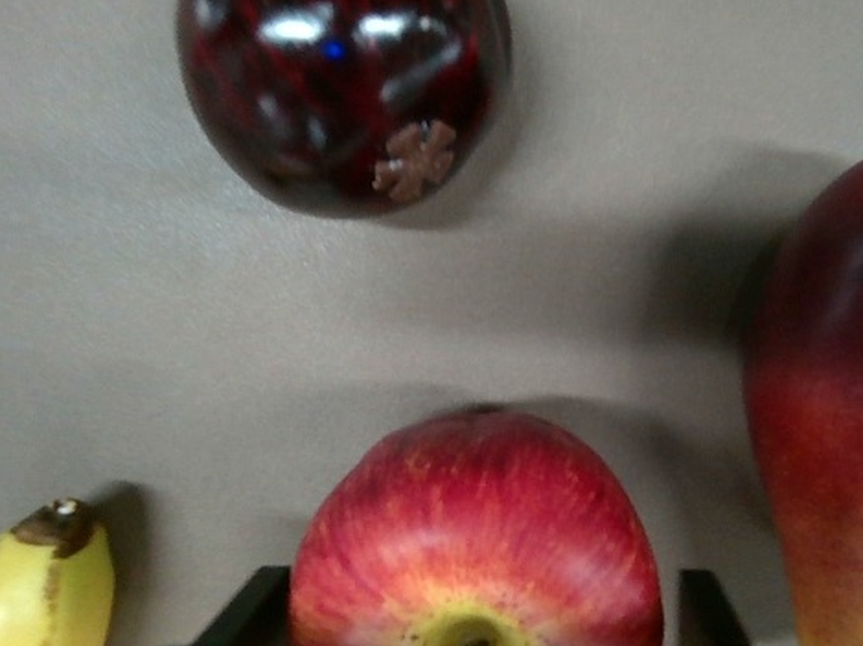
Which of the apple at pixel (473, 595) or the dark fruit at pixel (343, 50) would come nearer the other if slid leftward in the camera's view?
the apple
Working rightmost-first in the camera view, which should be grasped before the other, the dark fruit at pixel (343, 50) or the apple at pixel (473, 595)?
the apple
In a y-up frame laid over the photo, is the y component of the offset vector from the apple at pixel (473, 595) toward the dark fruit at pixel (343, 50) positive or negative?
positive
